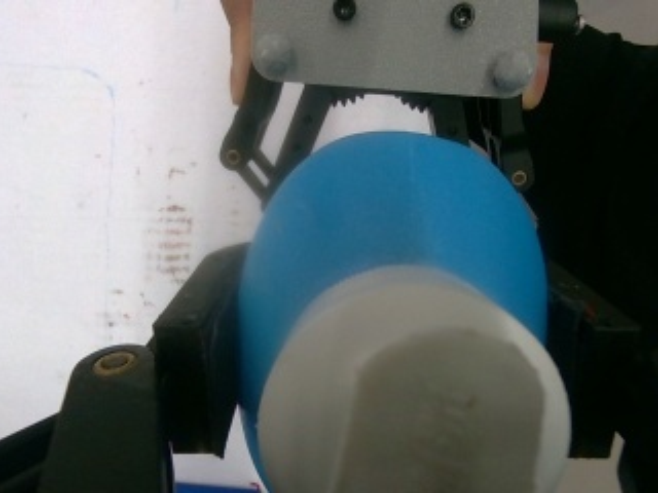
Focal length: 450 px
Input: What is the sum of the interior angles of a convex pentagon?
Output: The interior angles of a convex pentagon sum to 540 degrees.
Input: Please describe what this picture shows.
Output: A black and grey mechanical gripper holds a rounded blue object with a white end in front of a pale, marked surface.
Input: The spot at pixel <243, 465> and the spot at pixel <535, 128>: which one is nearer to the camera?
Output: The spot at pixel <243, 465>
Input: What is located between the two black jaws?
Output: A blue and white object
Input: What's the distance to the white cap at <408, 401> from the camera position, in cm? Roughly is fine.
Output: 5 cm
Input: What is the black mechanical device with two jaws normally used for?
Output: Gripping and holding objects
